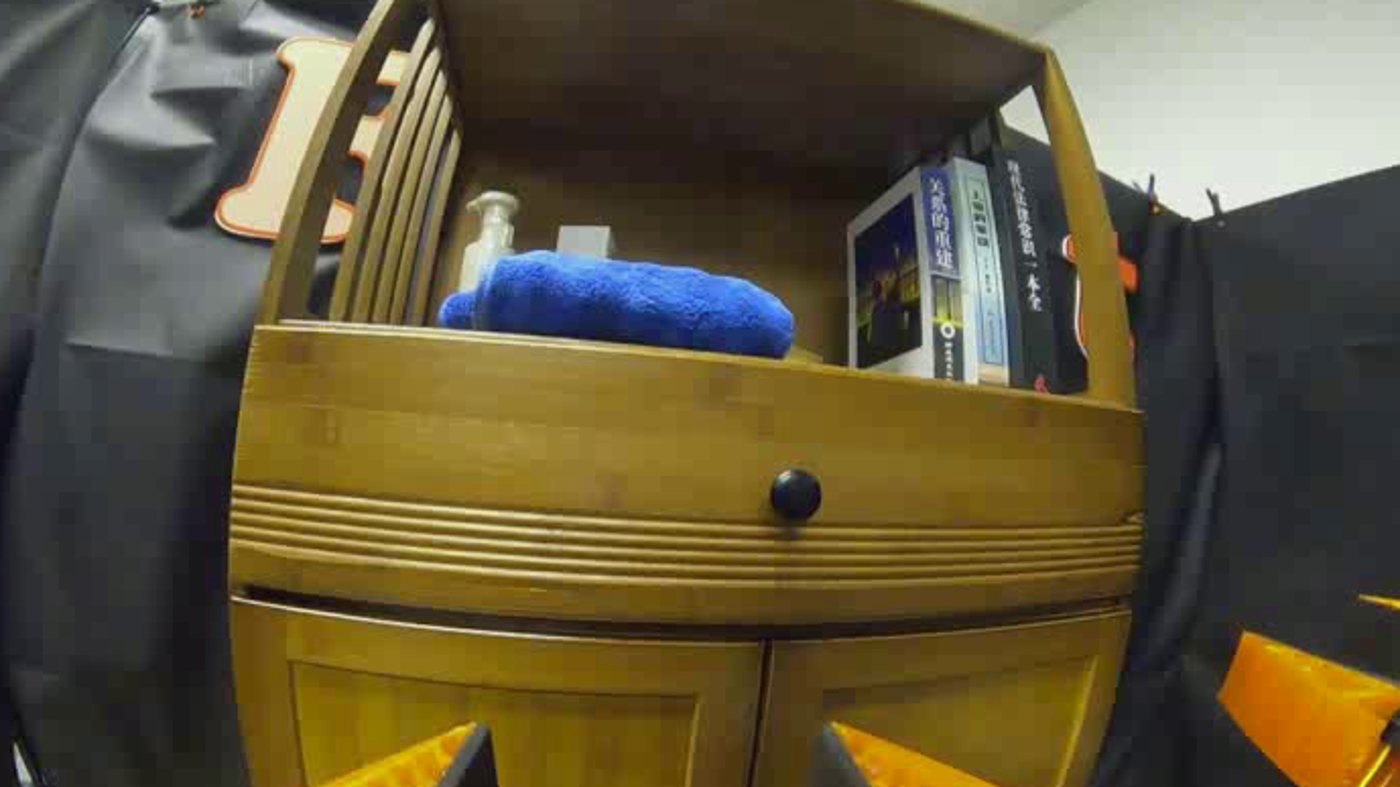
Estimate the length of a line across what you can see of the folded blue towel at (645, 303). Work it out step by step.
Physical span: about 17.4 cm
Opposite edges: (473, 287), (793, 317)
Span in the image = sqrt((793 - 473)^2 + (317 - 287)^2) = 321 px
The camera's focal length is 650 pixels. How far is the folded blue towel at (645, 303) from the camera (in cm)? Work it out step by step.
Distance = focal length * physical span / span in the image = 650 * 17.4 / 321 = 35.2 cm
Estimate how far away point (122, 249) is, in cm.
48.0
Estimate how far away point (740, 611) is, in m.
0.283
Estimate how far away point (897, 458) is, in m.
0.303
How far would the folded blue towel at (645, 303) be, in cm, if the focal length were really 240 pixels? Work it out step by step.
Distance = focal length * physical span / span in the image = 240 * 17.4 / 321 = 13.0 cm
